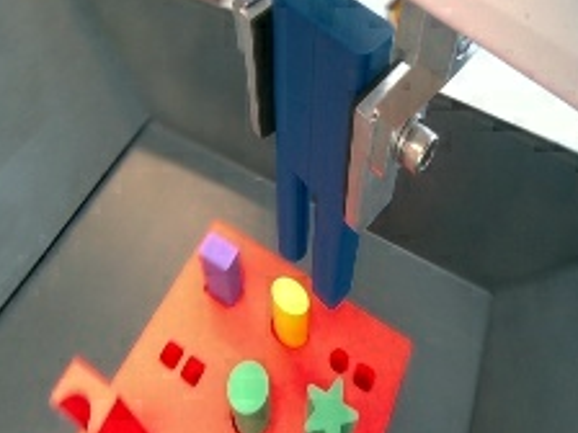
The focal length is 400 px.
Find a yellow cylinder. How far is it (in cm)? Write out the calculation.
Pixel: (290, 297)
Edge pixels: (274, 311), (308, 311)
Size in the image = 308 - 274 = 34 px
True size ~ 3.0 cm
Distance = focal length * true size / size in the image = 400 * 3.0 / 34 = 35.3 cm
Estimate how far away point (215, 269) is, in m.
0.368
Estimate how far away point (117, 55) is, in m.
0.546
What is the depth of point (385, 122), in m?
0.111
